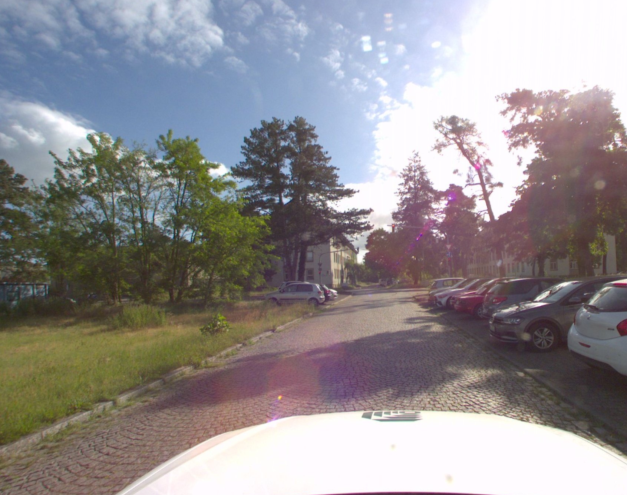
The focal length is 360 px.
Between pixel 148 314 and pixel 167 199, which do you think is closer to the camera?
pixel 148 314

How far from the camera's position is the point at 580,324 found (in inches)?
179

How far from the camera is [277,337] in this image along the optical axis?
1074cm

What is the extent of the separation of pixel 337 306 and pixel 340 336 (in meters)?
13.2

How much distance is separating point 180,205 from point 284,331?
13724 millimetres

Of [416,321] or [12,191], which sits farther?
[12,191]

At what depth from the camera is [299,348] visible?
8402 millimetres

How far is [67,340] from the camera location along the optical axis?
40.8ft

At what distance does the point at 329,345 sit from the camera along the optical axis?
8.43m

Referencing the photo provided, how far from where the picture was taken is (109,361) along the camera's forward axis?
739 cm

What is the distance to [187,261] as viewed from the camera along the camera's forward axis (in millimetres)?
23638

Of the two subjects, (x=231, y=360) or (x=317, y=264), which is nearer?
(x=231, y=360)

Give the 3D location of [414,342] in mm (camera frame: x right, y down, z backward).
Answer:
(2413, 2221, -8075)

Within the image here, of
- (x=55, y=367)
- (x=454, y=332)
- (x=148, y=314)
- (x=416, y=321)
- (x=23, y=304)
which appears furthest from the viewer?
(x=23, y=304)

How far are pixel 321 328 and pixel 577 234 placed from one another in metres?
17.3

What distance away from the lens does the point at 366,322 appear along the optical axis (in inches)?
501

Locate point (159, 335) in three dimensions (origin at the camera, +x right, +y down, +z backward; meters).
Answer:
(-4.37, 2.61, -11.61)

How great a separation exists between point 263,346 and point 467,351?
4986 mm

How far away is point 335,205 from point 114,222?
2630 cm

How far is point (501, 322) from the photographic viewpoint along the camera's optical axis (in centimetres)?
700

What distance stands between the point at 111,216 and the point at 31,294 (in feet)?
18.3

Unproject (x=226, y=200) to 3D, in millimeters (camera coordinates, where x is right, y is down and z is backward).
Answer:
(-4683, -2619, -22429)

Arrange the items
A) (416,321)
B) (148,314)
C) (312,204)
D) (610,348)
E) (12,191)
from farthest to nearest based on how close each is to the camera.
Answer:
(12,191) → (312,204) → (148,314) → (416,321) → (610,348)
